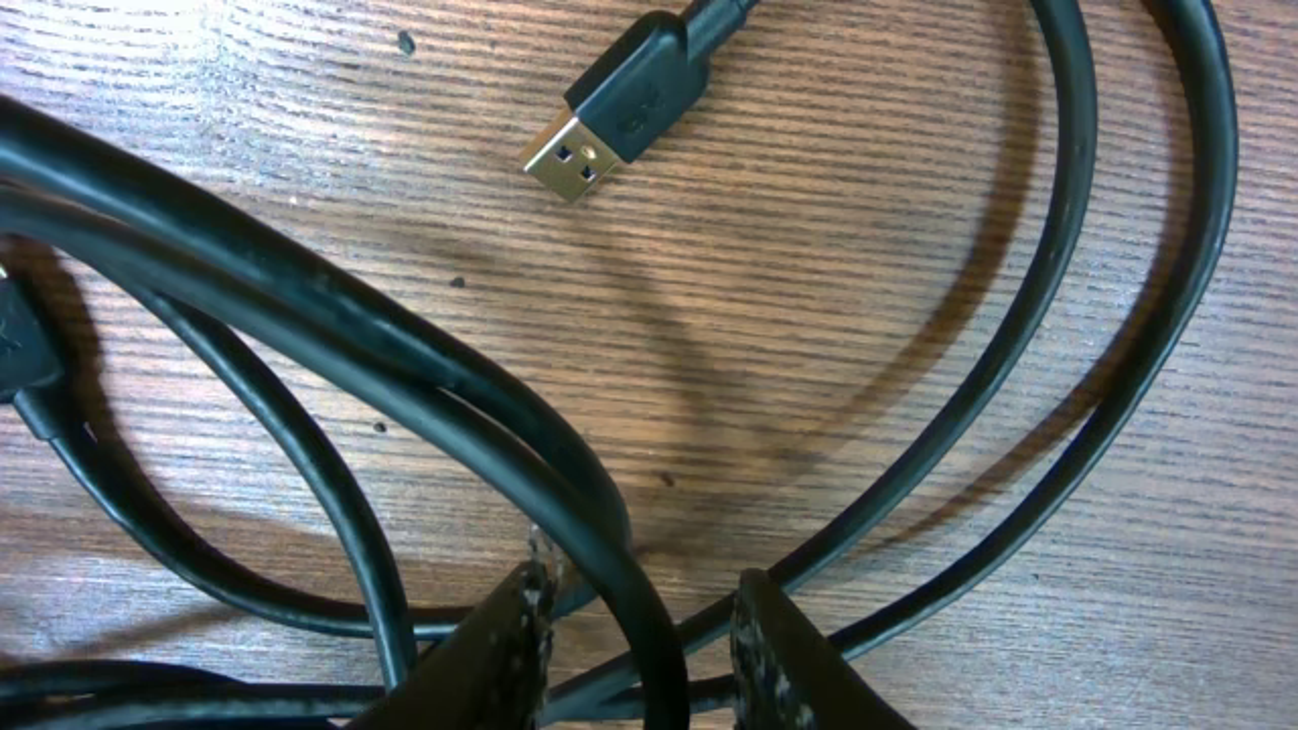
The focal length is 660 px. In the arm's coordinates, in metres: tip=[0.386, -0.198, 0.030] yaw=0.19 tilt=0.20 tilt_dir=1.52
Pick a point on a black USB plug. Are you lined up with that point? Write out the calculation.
Black USB plug: pixel (641, 84)
Spot straight below the gripper: (643, 599)
Offset right in the image ≈ 0.001 m
Offset up in the image ≈ 0.073 m
Image right, in the arm's axes = (cos(yaw), sin(yaw)) = (cos(0.19), sin(0.19)) = (0.982, 0.189)
Image up, in the arm's axes = (-sin(yaw), cos(yaw)) = (-0.189, 0.982)
Move = offset right * image right + offset up * image up = 0.001 * (0.982, 0.189) + 0.073 * (-0.189, 0.982) = (-0.013, 0.072) m
Target = tip + move = (0.386, -0.198) + (-0.013, 0.072) = (0.373, -0.126) m
Distance to move = sqrt((-0.013)^2 + 0.072^2) = 0.073 m
Lined up (within 0.02 m)? 0.073 >= 0.02, so no
